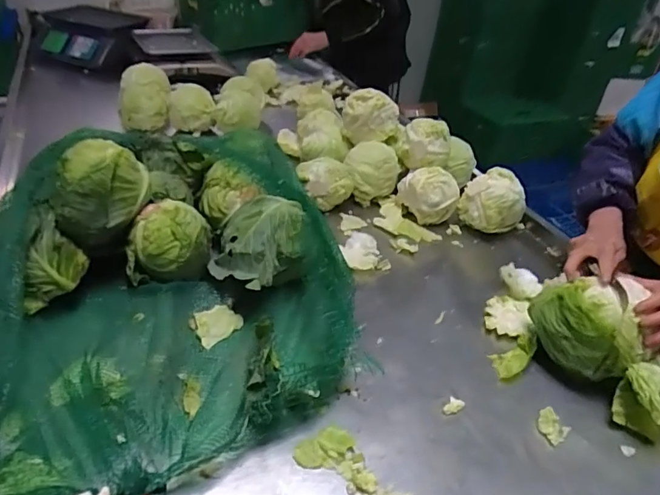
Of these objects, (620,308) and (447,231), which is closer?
(620,308)

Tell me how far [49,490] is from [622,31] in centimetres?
280.1

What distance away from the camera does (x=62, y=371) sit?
66.2 cm

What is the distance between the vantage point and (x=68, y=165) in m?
0.750

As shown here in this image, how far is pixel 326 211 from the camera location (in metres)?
1.063

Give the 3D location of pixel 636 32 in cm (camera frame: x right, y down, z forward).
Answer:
(148.2, -104.1, 236.4)

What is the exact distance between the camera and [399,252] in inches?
38.72

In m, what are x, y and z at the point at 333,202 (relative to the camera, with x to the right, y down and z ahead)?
(0.007, -0.095, 1.027)

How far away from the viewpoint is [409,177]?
1.038m

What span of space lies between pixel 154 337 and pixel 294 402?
247 mm

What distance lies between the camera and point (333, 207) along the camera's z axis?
3.463 ft

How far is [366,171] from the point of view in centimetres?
104.4

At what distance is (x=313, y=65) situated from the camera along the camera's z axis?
1.702 metres

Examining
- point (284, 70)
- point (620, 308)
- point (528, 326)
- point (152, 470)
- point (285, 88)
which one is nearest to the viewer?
point (152, 470)

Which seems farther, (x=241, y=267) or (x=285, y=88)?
(x=285, y=88)

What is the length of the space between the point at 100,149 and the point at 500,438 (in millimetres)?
741

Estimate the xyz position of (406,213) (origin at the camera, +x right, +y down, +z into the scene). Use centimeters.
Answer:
(16.6, -7.4, 105.5)

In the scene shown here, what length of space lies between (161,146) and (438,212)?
22.73 inches

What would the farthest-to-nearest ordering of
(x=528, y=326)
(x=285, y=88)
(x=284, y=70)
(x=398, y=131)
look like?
(x=284, y=70), (x=285, y=88), (x=398, y=131), (x=528, y=326)

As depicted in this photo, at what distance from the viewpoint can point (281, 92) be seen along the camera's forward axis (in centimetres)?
157.8

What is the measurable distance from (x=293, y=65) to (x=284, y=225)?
1138 mm

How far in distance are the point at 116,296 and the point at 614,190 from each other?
836mm

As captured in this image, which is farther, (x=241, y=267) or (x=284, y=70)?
(x=284, y=70)
